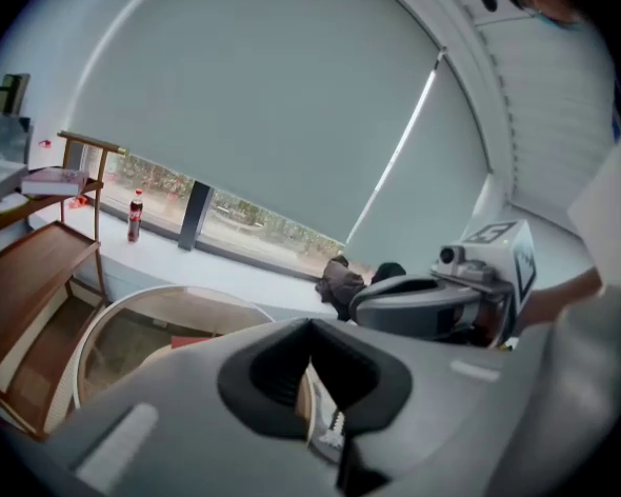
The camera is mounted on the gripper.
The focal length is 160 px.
<question>From where the camera stands, is the surface at (214, 223) or the surface at (404, 272) closer? Return JSON.</question>
<answer>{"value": "surface at (214, 223)"}</answer>
<question>the surface at (307, 283) or the surface at (434, 278) nearer to camera
Return JSON.</question>
<answer>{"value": "surface at (434, 278)"}</answer>
<question>How far away from the viewer does the surface at (351, 173) sit, in cm? Return JSON.</question>
<answer>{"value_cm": 74.6}</answer>
<question>The surface at (286, 179) is how far from the camera, in cm? Return JSON.</question>
<answer>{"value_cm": 66.2}</answer>
<question>Let me know the depth of the surface at (440, 139). I need it in cm. Return JSON.</question>
<answer>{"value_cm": 82.3}</answer>
